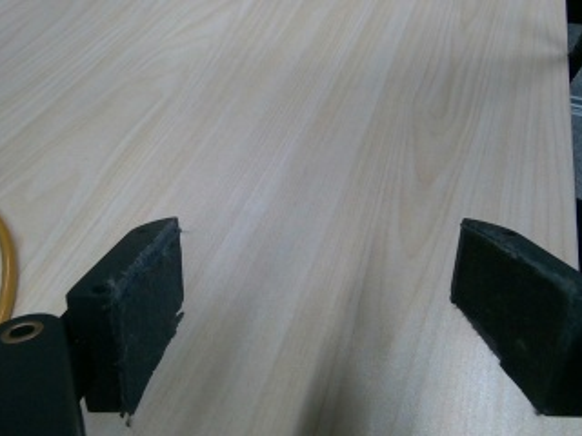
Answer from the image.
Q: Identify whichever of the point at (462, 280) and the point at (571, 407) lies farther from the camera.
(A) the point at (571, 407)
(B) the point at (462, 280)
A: B
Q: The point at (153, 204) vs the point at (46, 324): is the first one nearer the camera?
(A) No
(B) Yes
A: A
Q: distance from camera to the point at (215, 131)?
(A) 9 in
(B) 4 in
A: A
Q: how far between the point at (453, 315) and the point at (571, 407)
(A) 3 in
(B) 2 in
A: A
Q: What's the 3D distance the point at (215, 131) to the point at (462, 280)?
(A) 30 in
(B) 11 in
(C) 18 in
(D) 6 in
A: D
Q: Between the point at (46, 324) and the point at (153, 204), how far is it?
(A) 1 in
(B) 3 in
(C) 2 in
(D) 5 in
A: D
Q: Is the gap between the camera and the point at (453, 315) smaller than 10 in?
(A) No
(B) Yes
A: B
